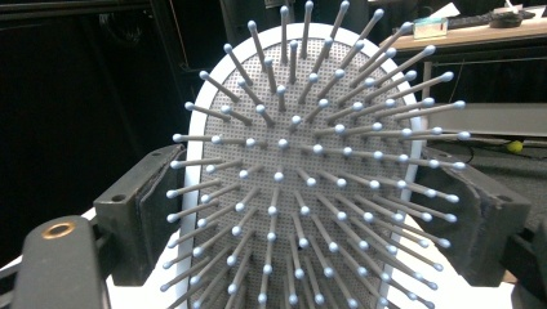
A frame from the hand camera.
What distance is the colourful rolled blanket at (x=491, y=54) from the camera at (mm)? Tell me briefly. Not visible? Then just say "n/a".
n/a
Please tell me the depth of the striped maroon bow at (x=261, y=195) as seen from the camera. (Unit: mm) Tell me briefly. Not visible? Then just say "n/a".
n/a
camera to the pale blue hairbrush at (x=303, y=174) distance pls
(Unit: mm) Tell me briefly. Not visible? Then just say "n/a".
In this image, the depth of the pale blue hairbrush at (x=303, y=174) is roughly 86 mm.
